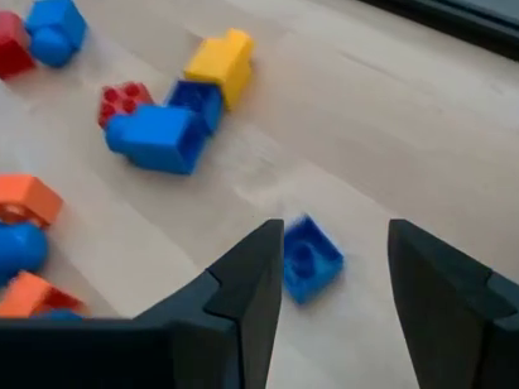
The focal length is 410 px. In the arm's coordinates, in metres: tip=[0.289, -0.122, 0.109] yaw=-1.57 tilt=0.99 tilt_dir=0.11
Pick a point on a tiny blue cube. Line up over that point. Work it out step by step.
Tiny blue cube: at (311, 255)
Going straight down, the gripper lands at: (356, 336)
Gap right in the image ≈ -0.019 m
Gap up in the image ≈ 0.035 m
Image right, in the arm's axes = (cos(yaw), sin(yaw)) = (cos(-1.57), sin(-1.57)) = (0.001, -1.000)
Image up, in the arm's axes = (-sin(yaw), cos(yaw)) = (1.000, 0.001)
Move = gap right · image right + gap up · image up = -0.019 · (0.001, -1.000) + 0.035 · (1.000, 0.001) = (0.035, 0.019) m
New position = tip + move = (0.289, -0.122) + (0.035, 0.019) = (0.324, -0.103) m
Length of the move = √(0.035² + 0.019²) = 0.040 m
Lined up before moving (within 0.02 m)? 0.040 ≥ 0.02, so no
